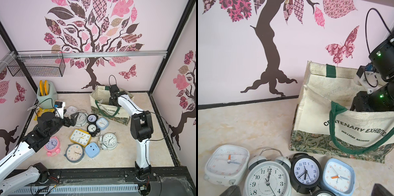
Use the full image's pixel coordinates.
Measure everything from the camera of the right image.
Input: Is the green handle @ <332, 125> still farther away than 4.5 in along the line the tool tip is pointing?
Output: Yes
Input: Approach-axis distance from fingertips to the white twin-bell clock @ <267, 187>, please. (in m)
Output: 0.15 m more.
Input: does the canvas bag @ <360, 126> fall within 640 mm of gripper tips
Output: Yes
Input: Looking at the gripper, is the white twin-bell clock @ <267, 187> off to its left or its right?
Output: From what I can see, left.
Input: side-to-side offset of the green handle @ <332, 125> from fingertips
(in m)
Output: It comes to 0.07 m right.
